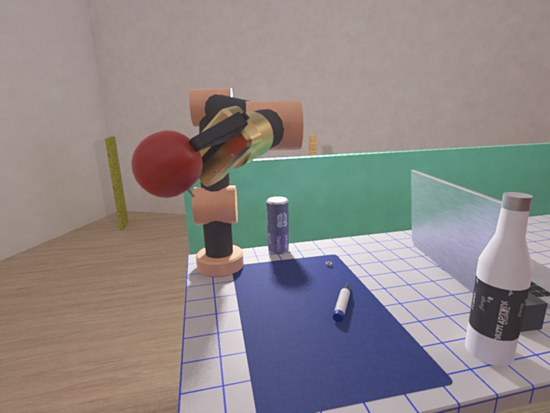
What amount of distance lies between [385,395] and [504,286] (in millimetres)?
204

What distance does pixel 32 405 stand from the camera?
1.28 metres

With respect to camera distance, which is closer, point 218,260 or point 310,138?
point 218,260

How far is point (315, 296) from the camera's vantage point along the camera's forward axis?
0.62m

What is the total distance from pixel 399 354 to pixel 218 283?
1.201 feet

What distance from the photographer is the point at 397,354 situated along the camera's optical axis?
1.549 feet

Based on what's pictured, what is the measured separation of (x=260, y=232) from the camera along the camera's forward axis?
113.1cm

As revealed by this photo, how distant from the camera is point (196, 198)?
2.210ft

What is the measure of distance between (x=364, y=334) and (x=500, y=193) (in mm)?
1134

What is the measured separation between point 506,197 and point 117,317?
6.322ft

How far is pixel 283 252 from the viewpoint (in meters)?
0.81

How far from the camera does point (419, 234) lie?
2.631ft

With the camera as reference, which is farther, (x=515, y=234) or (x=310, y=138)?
(x=310, y=138)

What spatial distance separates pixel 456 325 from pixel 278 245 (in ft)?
1.32

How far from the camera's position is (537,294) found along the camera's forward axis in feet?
1.93

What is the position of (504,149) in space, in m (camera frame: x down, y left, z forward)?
(-0.218, -0.880, 1.265)

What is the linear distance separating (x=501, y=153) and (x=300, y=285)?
108.0 cm

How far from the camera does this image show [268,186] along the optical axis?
43.07 inches

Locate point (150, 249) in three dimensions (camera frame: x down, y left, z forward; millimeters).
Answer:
(355, 1030, 2721)

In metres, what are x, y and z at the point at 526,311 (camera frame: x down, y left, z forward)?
(0.160, -0.384, 0.502)

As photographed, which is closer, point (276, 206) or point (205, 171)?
point (205, 171)

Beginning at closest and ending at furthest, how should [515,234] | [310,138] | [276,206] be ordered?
1. [515,234]
2. [276,206]
3. [310,138]

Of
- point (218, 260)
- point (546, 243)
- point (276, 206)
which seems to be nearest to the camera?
point (218, 260)
